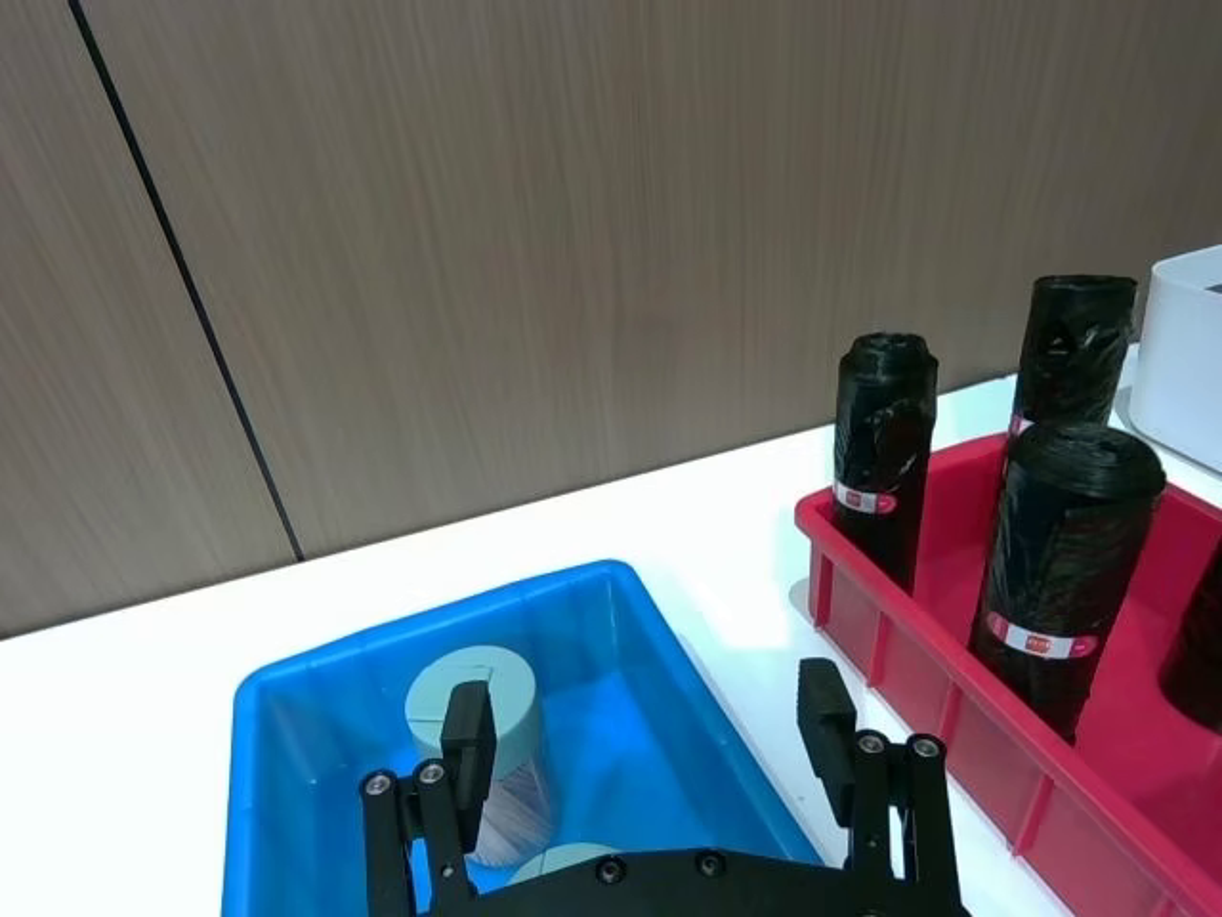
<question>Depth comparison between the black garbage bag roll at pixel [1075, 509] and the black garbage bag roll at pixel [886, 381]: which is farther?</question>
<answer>The black garbage bag roll at pixel [886, 381]</answer>
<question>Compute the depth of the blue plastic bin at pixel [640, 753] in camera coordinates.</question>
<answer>13.5 inches</answer>
